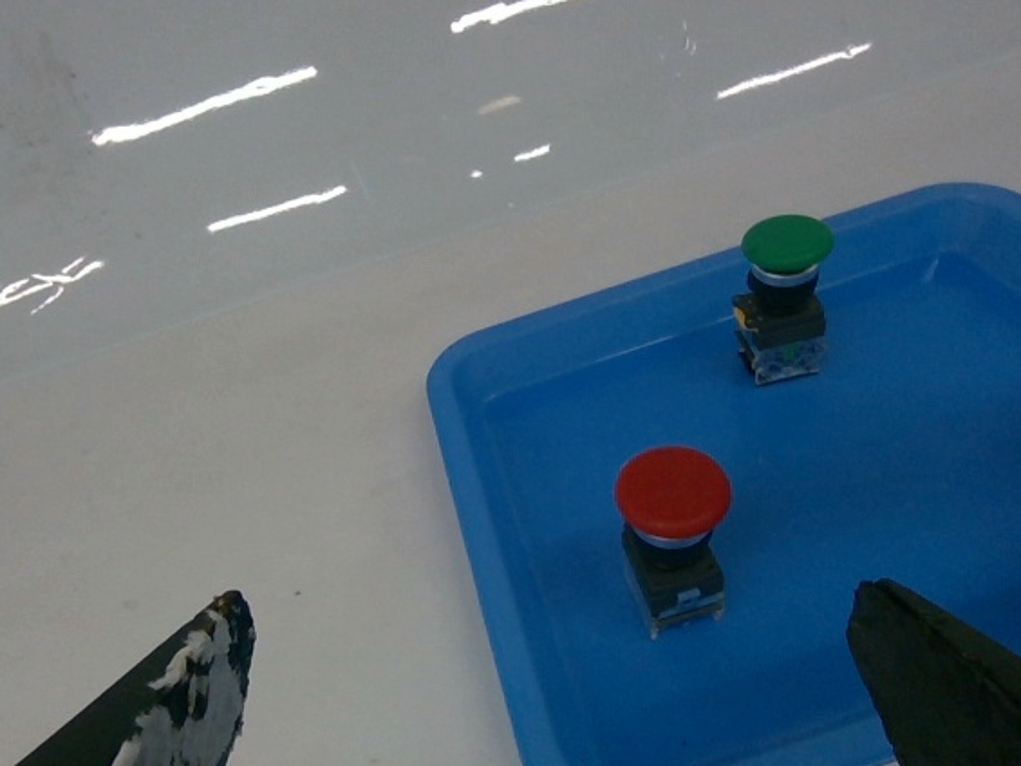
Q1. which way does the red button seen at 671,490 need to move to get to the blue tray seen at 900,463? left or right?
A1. right

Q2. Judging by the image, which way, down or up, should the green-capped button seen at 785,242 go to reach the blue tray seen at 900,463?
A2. down

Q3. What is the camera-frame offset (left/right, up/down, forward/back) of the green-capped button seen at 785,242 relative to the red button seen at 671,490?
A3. right: 6.8cm, up: 10.4cm, forward: 7.5cm

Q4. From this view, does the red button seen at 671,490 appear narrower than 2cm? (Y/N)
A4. N

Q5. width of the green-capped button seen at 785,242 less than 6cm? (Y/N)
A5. Y

